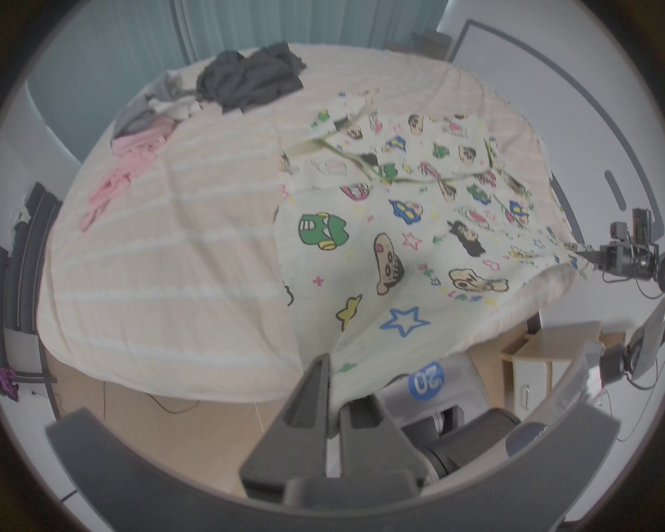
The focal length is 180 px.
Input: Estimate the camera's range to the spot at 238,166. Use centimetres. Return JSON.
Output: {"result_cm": 24.3}
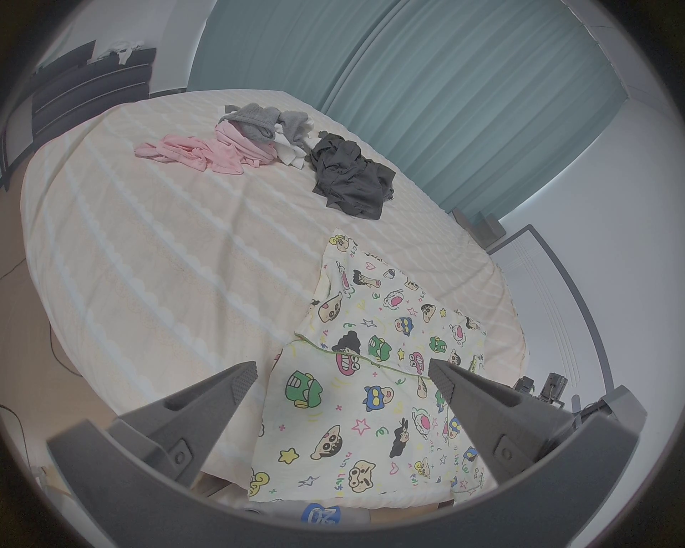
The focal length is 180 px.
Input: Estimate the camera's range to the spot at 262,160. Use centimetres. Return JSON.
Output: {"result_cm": 37.9}
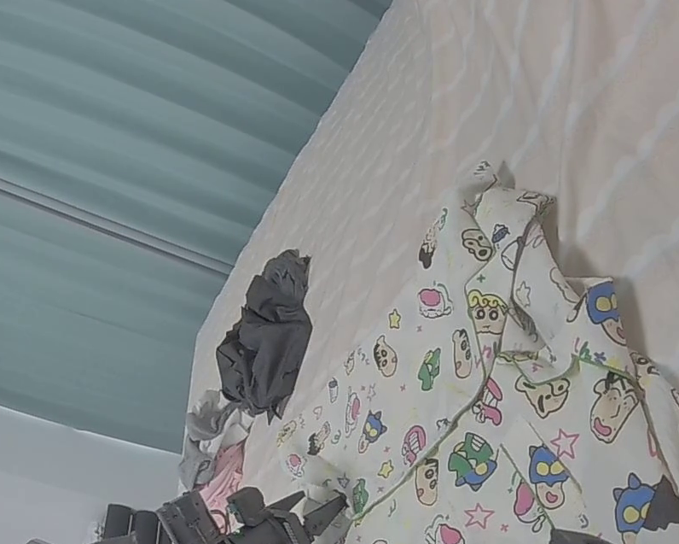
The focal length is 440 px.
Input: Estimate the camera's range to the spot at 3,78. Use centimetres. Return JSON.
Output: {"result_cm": 137.0}
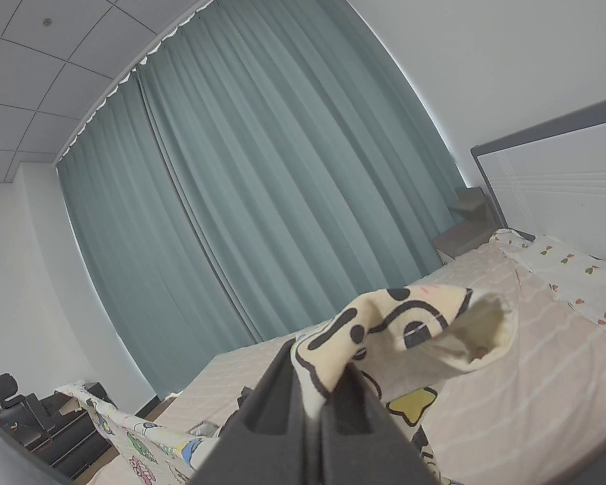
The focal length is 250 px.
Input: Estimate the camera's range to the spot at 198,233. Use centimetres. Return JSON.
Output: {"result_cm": 176.2}
